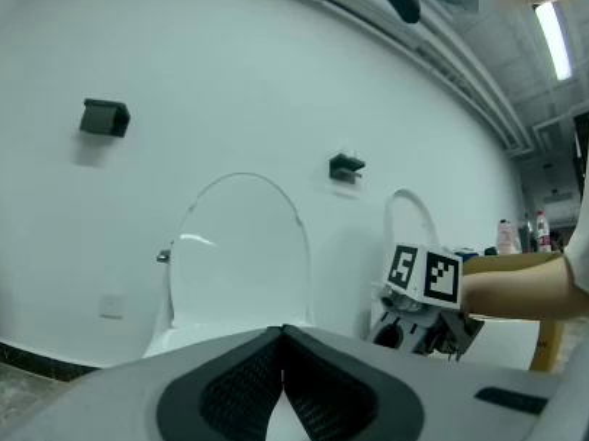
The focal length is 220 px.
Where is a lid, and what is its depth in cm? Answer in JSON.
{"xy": [240, 258], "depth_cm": 54.1}
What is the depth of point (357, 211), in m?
1.110
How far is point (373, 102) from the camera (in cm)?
130.3
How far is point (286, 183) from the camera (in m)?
0.983
